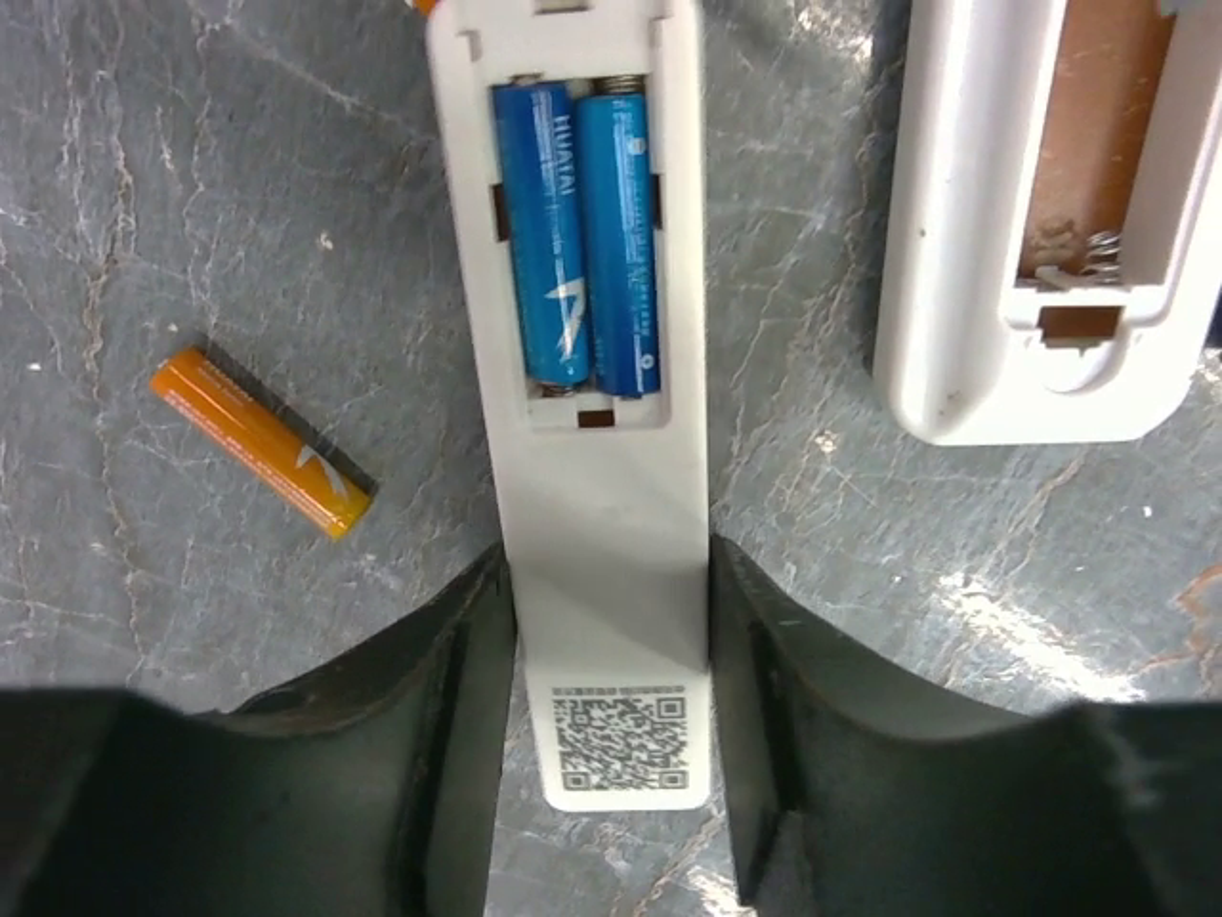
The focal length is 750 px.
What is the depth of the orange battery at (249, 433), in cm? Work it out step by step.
Physical size ≈ 4.2 cm
Edges: (166, 363), (355, 522)
Size in pixels = √((355 - 166)² + (522 - 363)²) = 247 px
Distance from the camera = focal length · physical size / size in pixels = 750 · 4.2 / 247 = 12.8 cm
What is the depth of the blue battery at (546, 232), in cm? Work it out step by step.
Physical size ≈ 4.2 cm
Edges: (530, 85), (564, 389)
Size in pixels = √((564 - 530)² + (389 - 85)²) = 306 px
Distance from the camera = focal length · physical size / size in pixels = 750 · 4.2 / 306 = 10.3 cm
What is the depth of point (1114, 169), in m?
0.108
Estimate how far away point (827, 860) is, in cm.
6.5
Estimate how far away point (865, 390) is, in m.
0.136
